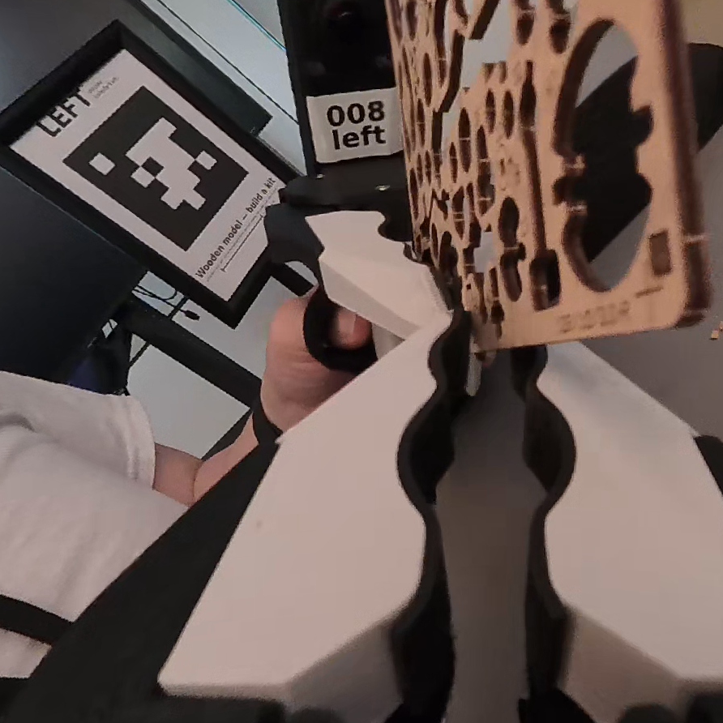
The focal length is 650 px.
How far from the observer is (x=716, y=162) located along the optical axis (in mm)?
237

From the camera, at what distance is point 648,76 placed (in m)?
0.060

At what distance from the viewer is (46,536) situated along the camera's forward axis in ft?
1.033

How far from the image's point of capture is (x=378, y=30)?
0.833 feet

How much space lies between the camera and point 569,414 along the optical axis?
0.312 feet

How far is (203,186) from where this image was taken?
86.8 cm

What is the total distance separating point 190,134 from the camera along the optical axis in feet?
2.877

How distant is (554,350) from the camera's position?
11.2 centimetres
